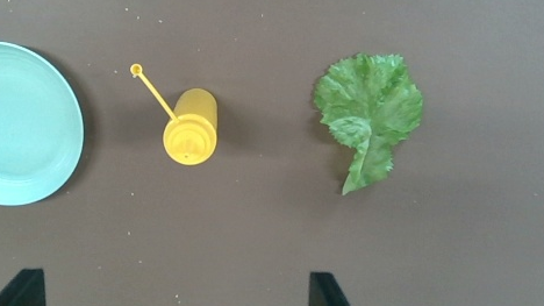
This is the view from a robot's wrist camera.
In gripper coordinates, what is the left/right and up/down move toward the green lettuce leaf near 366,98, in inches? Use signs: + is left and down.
-7.6, -1.6
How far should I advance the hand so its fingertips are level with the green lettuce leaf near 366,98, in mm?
359
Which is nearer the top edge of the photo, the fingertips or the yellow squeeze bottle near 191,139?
the yellow squeeze bottle near 191,139
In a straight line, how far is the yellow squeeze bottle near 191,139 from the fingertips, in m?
0.229
